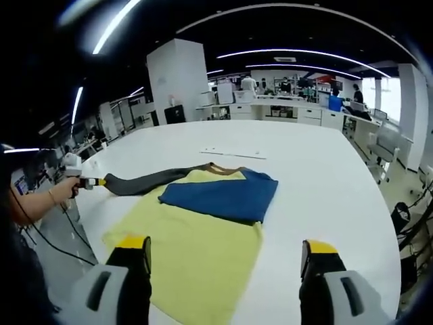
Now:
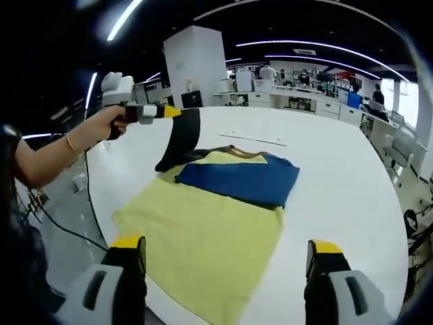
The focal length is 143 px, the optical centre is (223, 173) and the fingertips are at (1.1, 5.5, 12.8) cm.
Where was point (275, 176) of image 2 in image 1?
[254, 191]
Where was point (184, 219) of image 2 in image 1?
[168, 238]
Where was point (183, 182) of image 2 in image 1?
[166, 202]
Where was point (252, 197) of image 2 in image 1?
[231, 214]
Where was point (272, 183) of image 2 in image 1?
[251, 199]
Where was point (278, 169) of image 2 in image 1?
[256, 184]
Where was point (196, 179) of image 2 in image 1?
[178, 198]
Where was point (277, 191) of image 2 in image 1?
[256, 207]
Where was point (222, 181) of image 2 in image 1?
[202, 200]
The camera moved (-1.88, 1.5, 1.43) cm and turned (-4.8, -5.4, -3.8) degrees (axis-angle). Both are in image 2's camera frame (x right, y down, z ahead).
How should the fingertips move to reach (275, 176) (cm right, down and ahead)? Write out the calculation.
Match in image 1: (254, 191)
Lens distortion: small
Without the rotation = (254, 191) rotated by (4.8, 5.4, 3.8) degrees = (267, 182)
Shift in x = 267 − 275 = -8 px, too small to triangulate
Depth by eye ≈ 32.8 cm
Right of the camera ≈ 12.5 cm
Down from the camera ≈ 0.7 cm
Offset = (right, down, depth) − fingertips = (12.5, 0.7, 32.8) − (1.1, 5.5, 12.8) = (11.4, -4.8, 20.0) cm
Between the fingers? no
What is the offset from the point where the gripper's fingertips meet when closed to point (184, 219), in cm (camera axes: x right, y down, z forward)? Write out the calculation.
Match in image 1: (168, 238)
Lens distortion: too large to triangulate
Depth by eye ≈ 27.0 cm
Right of the camera ≈ -7.9 cm
Down from the camera ≈ 9.3 cm
Offset = (right, down, depth) − fingertips = (-7.9, 9.3, 27.0) − (1.1, 5.5, 12.8) = (-9.0, 3.8, 14.2) cm
Between the fingers? no
